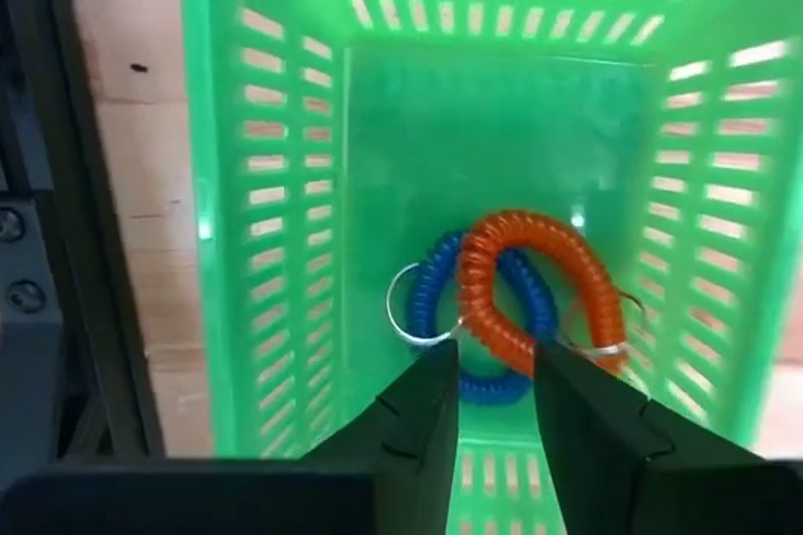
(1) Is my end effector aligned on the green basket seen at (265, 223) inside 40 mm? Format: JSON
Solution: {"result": false}
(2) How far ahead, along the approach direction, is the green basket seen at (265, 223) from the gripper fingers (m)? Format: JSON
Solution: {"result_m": 0.011}
